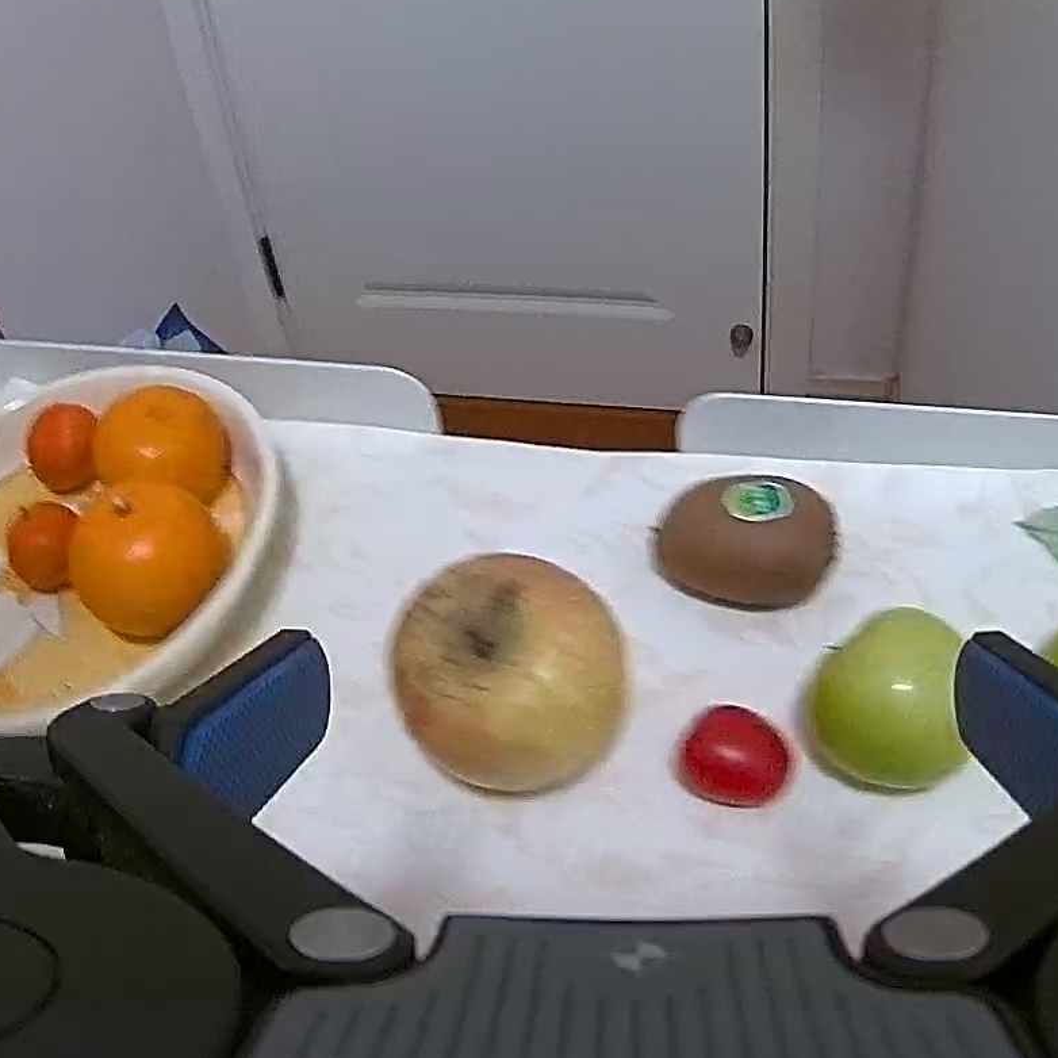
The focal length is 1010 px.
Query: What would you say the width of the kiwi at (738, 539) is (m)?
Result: 0.063
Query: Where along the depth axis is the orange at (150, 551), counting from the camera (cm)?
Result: 32.3
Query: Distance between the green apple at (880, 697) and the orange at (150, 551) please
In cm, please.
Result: 24.8
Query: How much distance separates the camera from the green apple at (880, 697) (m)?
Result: 0.275
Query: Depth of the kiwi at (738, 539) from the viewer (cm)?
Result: 33.8
